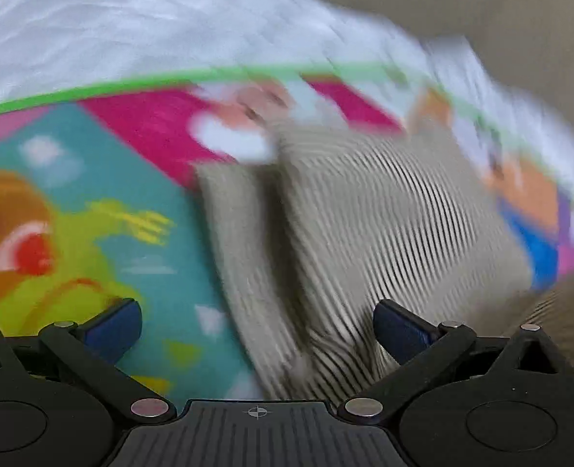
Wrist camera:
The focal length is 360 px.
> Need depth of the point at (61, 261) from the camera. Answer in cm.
It's roughly 14.2 cm from the lens.
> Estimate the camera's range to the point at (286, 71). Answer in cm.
Around 28.1 cm.
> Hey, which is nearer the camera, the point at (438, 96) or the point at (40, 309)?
The point at (40, 309), by the look of it.
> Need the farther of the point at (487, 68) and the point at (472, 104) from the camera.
the point at (487, 68)
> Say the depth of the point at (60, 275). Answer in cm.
Somewhere near 13.8 cm.
